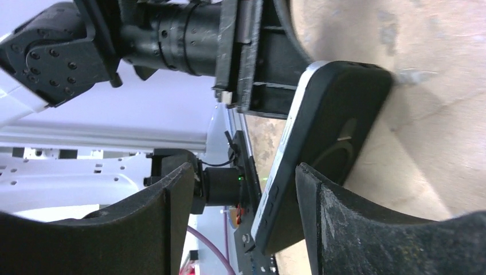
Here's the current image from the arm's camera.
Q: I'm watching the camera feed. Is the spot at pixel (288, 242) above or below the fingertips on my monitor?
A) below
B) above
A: A) below
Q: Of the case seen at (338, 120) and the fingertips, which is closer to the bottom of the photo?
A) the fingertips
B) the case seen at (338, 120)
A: A) the fingertips
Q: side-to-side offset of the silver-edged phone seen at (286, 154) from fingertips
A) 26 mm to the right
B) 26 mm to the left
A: A) 26 mm to the right
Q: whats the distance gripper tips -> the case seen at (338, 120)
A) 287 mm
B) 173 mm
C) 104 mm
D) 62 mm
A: D) 62 mm
